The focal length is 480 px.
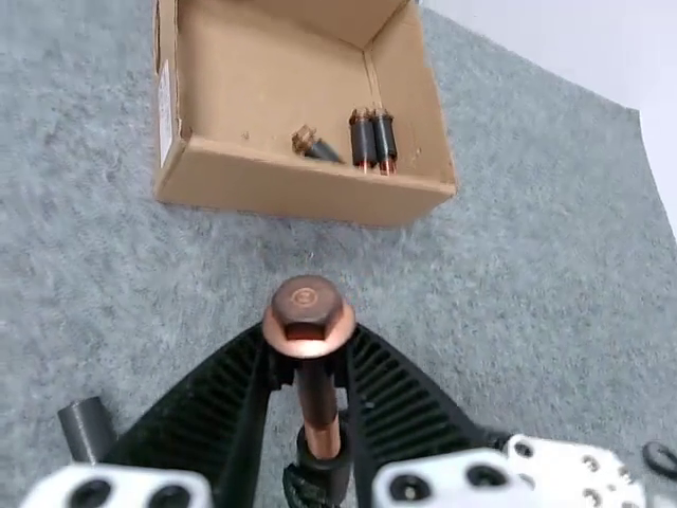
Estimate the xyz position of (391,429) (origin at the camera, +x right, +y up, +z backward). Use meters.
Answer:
(0.012, -0.034, -0.090)

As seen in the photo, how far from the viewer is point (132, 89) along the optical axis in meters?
0.31

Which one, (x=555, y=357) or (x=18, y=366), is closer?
(x=18, y=366)

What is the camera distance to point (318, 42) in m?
0.41

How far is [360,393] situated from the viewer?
0.10 m

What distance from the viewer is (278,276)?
30.6 centimetres

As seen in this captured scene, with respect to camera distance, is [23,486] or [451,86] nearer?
[23,486]

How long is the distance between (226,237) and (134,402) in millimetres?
108

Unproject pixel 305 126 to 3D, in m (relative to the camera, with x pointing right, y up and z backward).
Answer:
(-0.015, 0.087, -0.347)

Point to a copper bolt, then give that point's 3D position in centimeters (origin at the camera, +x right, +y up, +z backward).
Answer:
(306, 308), at (-0.5, -1.5, -11.5)

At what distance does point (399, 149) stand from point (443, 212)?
7.0 centimetres

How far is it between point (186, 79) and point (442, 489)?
32.3 centimetres

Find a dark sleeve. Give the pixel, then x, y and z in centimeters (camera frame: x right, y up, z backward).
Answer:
(86, 425), at (-10.9, -8.2, -21.8)

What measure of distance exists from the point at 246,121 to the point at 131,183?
9.8 cm

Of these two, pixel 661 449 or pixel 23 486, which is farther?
pixel 661 449

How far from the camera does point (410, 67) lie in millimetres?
378

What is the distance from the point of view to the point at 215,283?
285 millimetres

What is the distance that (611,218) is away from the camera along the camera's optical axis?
1.733ft

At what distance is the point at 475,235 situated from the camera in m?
0.41
